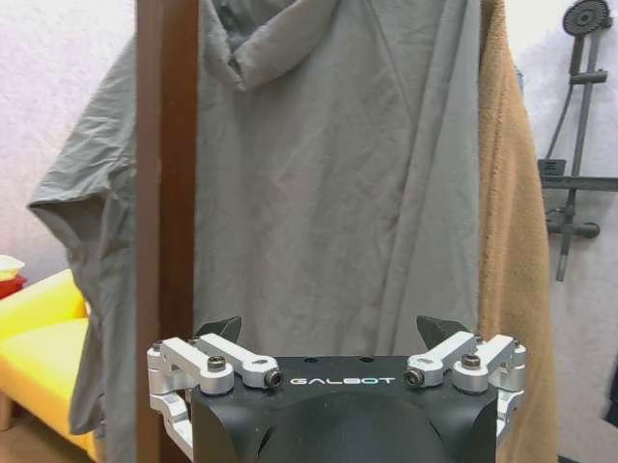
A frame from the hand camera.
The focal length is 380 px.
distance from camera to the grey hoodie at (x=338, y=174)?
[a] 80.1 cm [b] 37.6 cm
b
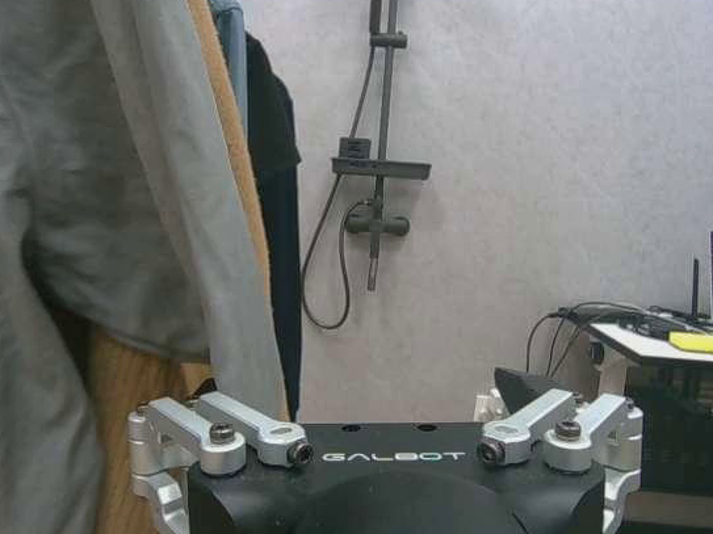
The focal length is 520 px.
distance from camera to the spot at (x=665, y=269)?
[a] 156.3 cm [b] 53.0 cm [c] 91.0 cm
a
